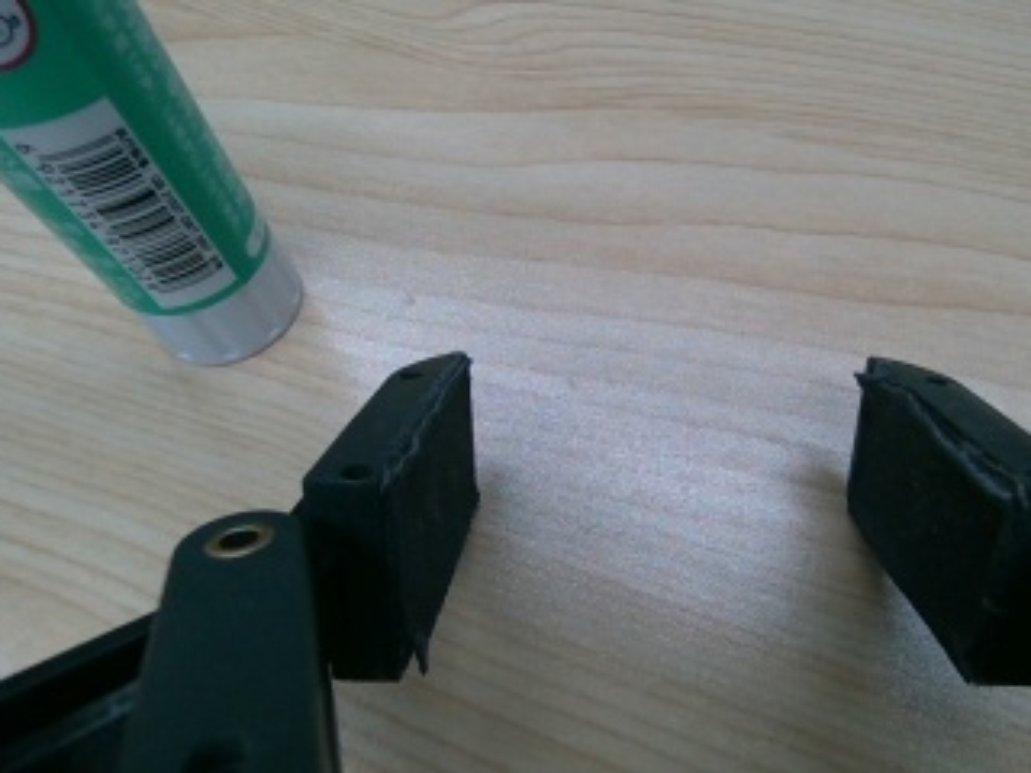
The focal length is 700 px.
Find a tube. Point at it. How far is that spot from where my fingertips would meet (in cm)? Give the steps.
Where the fingertips would meet: at (663, 427), depth ≈ 11.2 cm
Tube: at (120, 178), depth ≈ 8.7 cm
Forward = object depth - fingertip depth = 8.7 - 11.2 = -2.5 cm
Right of the fingertips ≈ -7.0 cm
Down from the fingertips ≈ -3.2 cm
Total distance = √(forward² + right² + down²) = √((-2.5)² + (-7.0)² + (-3.2)²) = 8.1 cm
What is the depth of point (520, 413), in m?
0.114
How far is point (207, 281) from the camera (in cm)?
10.5
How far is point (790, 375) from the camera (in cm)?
11.8
